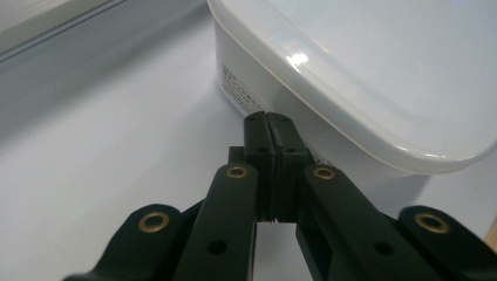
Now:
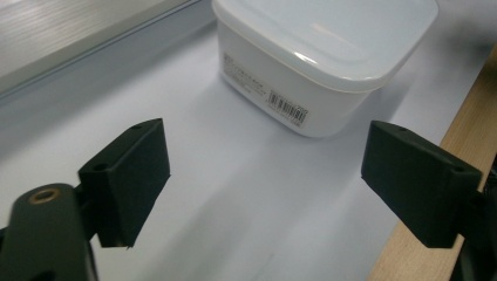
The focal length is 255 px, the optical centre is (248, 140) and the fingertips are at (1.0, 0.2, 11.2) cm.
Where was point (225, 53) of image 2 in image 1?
[224, 66]
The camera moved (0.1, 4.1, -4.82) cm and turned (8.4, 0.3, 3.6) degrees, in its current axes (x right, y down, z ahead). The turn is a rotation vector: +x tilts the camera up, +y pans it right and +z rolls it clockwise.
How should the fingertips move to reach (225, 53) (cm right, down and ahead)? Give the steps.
Same point in image 1: (224, 66)
Lens distortion: small
Corrected for the turn = (224, 66) rotated by (-8.4, -0.3, -3.6) degrees = (220, 107)
Shift in y = 107 − 53 = 54 px
Pixels from centre = 107 − 140 = -33 px
Depth = (focal length × move down − pixels from centre × move ahead) ÷ shift = (255 × 4.1 − (-33) × (-4.82)) ÷ 54 = (1045.5 − 159.06) ÷ 54 = 886.44 ÷ 54 = 16.4 cm
Right of the camera = (x − centre x) × depth ÷ focal length = (225 − 248) × 16.4 ÷ 255 = -1.5 cm
Down from the camera = (y − centre y) × depth ÷ focal length = (53 − 140) × 16.4 ÷ 255 = -5.6 cm
Offset = (right, down, depth) − fingertips = (-1.5, -5.6, 16.4) − (1.0, 0.2, 11.2) = (-2.5, -5.8, 5.2) cm
Would closing now pinch that exact spot? no
